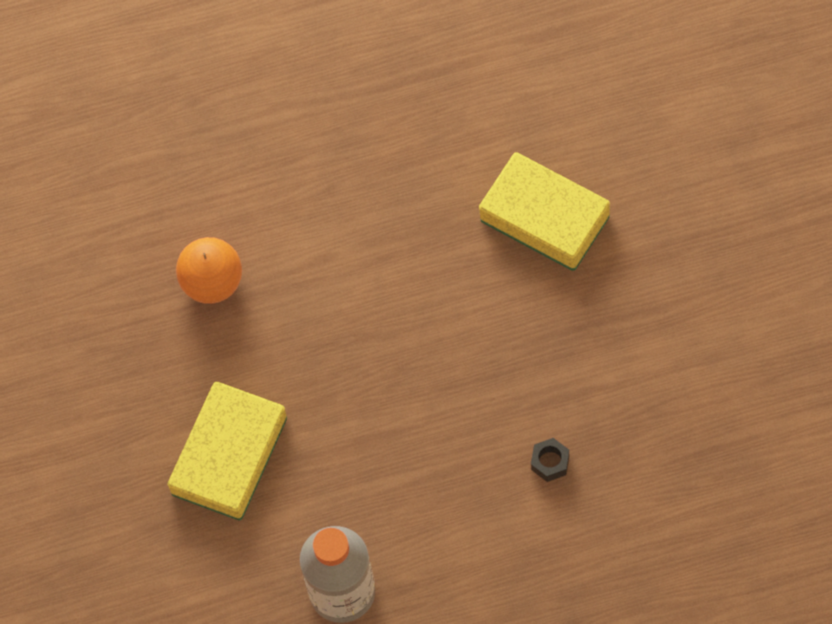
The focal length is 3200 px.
Need depth of the sponge @ [544, 211] from the camera. No need to be exact.
2.9 meters

What is the distance between the camera and the surface at [793, 425]? No need to be exact.
2.9 meters

So how far away from us is the nut @ [544, 449] in this picture? No need to be exact.
2.9 meters

Could you estimate how far the bottle @ [338, 574] is from the camera? No need to be exact.
2.7 meters

What's the depth of the surface at [203, 128] in this frame? No need to be exact.
3.0 meters

